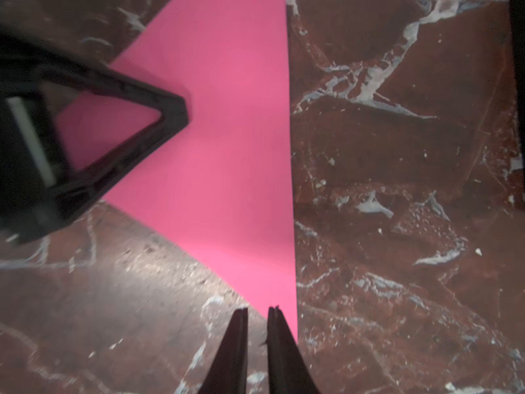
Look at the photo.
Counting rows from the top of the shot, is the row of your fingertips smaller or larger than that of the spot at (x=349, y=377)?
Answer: smaller
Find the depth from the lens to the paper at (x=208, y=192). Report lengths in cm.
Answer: around 14.3 centimeters
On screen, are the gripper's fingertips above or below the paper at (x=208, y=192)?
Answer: below
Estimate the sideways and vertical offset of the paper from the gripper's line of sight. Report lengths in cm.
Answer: 3.2 centimeters left / 2.5 centimeters up
